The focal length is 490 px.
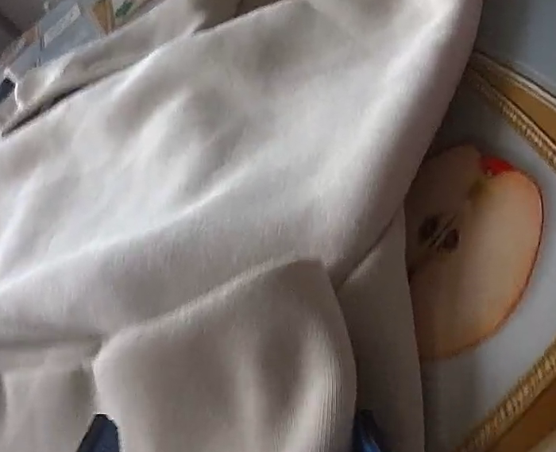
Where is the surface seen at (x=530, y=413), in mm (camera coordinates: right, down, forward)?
(62, 42, 99)

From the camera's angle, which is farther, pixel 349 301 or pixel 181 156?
pixel 181 156

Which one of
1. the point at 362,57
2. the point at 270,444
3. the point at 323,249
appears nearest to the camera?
the point at 270,444

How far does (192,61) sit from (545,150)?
156 mm

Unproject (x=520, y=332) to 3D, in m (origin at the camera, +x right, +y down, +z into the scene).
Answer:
(0.062, 0.025, 0.111)

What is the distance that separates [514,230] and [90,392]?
0.16 meters

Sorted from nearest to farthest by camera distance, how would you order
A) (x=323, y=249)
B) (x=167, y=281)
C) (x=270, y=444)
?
(x=270, y=444) → (x=323, y=249) → (x=167, y=281)

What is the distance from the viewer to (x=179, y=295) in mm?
153

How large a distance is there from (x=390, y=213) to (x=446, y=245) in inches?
0.76

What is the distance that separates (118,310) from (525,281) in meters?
0.13

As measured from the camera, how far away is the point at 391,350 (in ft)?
0.39

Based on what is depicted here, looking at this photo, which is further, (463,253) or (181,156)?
(181,156)

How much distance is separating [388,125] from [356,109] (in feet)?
0.07

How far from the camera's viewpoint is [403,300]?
0.416 feet

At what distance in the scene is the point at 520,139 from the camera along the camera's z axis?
5.35 inches

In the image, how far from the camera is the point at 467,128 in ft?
0.49

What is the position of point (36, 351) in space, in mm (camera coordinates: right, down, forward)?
(-110, 54, 196)

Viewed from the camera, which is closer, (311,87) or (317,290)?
(317,290)

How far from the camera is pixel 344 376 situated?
0.361 feet

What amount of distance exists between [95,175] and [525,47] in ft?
0.69

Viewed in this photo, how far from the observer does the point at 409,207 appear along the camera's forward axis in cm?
15.0

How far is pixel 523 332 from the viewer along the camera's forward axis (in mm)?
110

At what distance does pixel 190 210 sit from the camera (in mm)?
166
